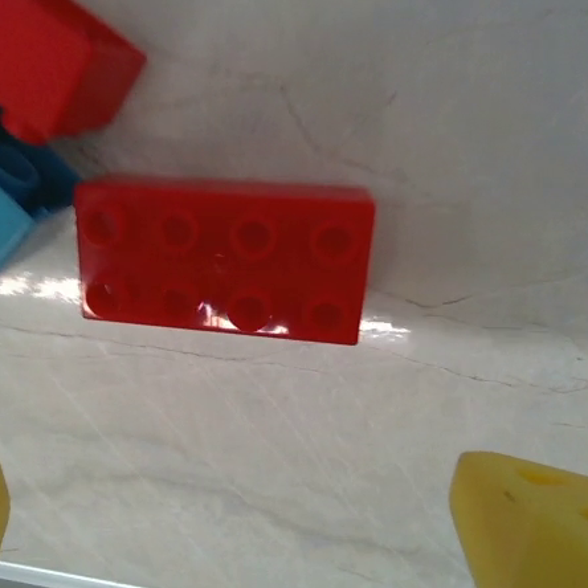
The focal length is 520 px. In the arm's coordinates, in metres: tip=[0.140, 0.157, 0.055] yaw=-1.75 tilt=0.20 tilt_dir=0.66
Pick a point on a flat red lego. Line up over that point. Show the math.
Flat red lego: pixel (225, 261)
Spot straight below the gripper: (253, 357)
Offset right in the picture: about -0.004 m
Offset up in the picture: about 0.033 m
Picture right, in the arm's axes = (cos(yaw), sin(yaw)) = (cos(-1.75), sin(-1.75)) = (-0.178, -0.984)
Picture up, in the arm's axes = (-sin(yaw), cos(yaw)) = (0.984, -0.178)
Move = offset right * picture right + offset up * picture up = -0.004 * (-0.178, -0.984) + 0.033 * (0.984, -0.178) = (0.033, -0.002) m
New position = tip + move = (0.140, 0.157) + (0.033, -0.002) = (0.173, 0.155) m
Length of the move = sqrt(0.033^2 + (-0.002)^2) = 0.033 m
Lined up to begin with (within 0.02 m)? 0.033 >= 0.02, so no
